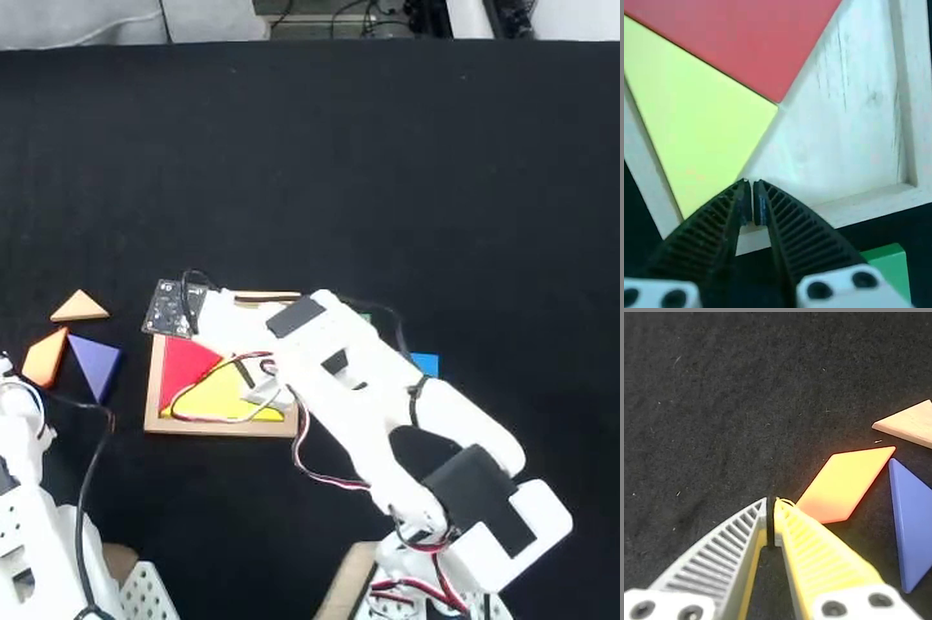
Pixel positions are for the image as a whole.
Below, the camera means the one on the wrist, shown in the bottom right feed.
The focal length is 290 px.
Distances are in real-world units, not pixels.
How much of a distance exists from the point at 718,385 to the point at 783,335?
52mm

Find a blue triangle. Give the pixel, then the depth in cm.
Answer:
(921,521), 14.3 cm

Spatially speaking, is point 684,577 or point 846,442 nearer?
point 684,577

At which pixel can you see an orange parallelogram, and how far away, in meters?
(847, 482), 0.149 meters

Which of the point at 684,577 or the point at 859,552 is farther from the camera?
the point at 859,552

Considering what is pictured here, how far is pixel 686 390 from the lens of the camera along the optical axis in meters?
0.18

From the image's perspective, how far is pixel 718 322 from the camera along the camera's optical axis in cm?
18.9

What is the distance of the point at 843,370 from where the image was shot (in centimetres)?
17.5

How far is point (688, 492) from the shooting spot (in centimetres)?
16.4

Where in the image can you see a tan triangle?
(921, 428)

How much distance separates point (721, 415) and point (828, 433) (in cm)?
6.4

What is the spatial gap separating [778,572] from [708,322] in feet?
0.52

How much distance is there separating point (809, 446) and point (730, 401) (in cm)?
5.5

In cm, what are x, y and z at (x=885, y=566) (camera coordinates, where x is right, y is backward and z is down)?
(5.4, -14.7, 5.1)

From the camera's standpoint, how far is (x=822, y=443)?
16.5 centimetres

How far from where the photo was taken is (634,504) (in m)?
0.16

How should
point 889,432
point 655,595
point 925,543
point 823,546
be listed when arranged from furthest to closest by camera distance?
point 889,432, point 925,543, point 823,546, point 655,595

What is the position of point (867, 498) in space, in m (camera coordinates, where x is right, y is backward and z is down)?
(0.048, -0.156, 0.017)

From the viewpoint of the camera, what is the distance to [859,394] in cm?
17.1

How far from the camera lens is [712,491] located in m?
0.16
